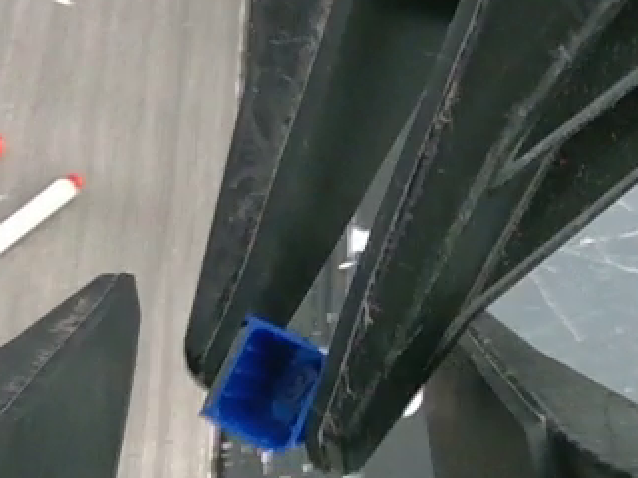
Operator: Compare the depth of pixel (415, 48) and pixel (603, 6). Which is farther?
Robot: Pixel (415, 48)
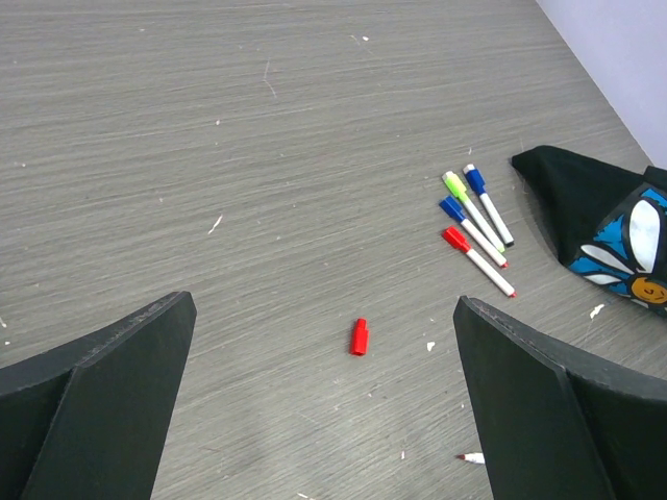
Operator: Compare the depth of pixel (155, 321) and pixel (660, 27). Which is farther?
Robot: Pixel (660, 27)
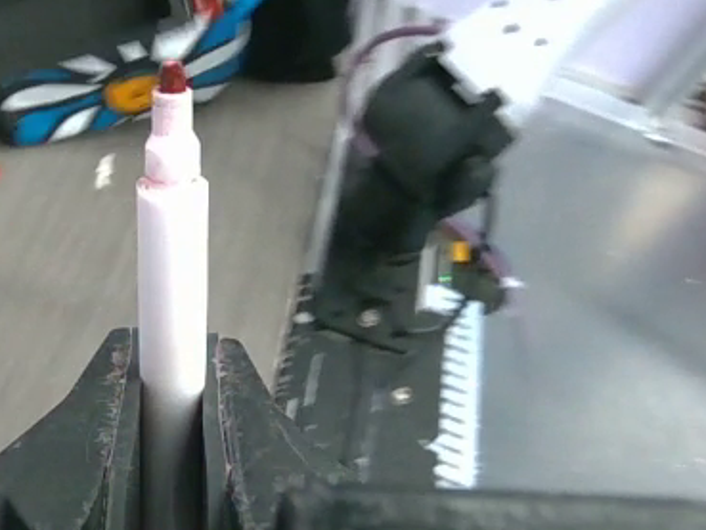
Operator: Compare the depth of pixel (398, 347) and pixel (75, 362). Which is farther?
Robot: Pixel (398, 347)
